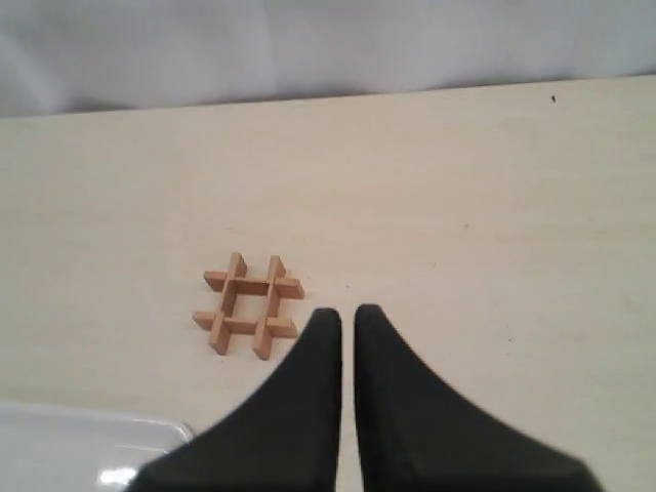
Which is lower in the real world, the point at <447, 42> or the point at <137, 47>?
the point at <447, 42>
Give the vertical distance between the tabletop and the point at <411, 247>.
roughly 0.0 cm
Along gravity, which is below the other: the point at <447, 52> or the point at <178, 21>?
the point at <447, 52>
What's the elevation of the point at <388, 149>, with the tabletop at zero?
roughly 0.0 cm
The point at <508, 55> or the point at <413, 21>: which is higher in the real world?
the point at <413, 21>
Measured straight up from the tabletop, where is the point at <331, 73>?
roughly 2.4 cm
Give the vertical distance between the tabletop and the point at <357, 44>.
roughly 5.5 cm
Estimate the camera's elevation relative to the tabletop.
roughly 35.4 cm
